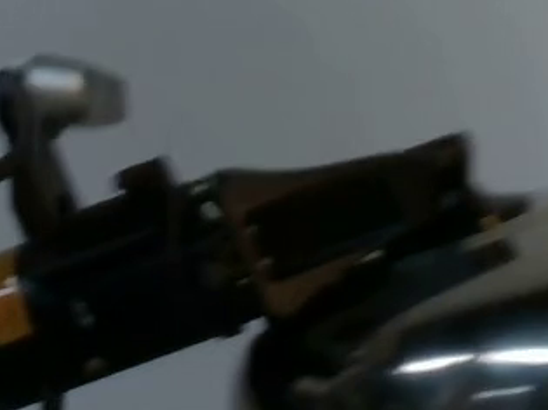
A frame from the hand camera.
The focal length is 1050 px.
> What's the z-distance of the surface at (399, 54) from the camera?
~27.8 inches
> Guess how far the surface at (108, 145) is from the lens.
~33.2 inches
> what depth is the surface at (385, 105) at
~28.3 inches
> Please give distance of the surface at (385, 105) from the surface at (494, 153).
~3.1 inches
> I want to know how far the surface at (6, 332) is from the camera.
~13.6 inches
> camera to the surface at (395, 200) distance pls
~13.7 inches
> If I drew a straight line from the surface at (399, 54) to the surface at (108, 145), how long would it be?
~10.3 inches
